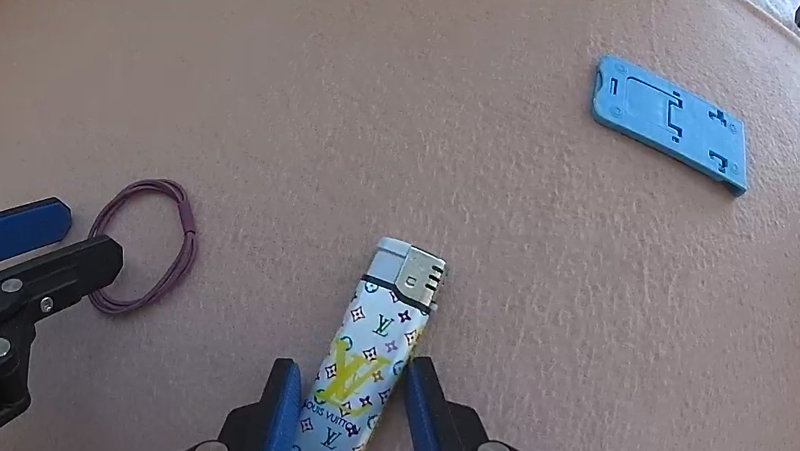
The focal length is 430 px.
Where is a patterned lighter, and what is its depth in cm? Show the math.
Location: (389, 310)
Edges: (326, 357), (392, 389)
Size in the image = √((392 - 326)² + (389 - 357)²) = 73 px
Real size ≈ 2.1 cm
Depth = focal length · real size / size in the image = 430 · 2.1 / 73 = 12.4 cm
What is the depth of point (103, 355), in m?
0.140
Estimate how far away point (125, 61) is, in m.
0.176
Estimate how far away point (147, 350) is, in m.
0.138
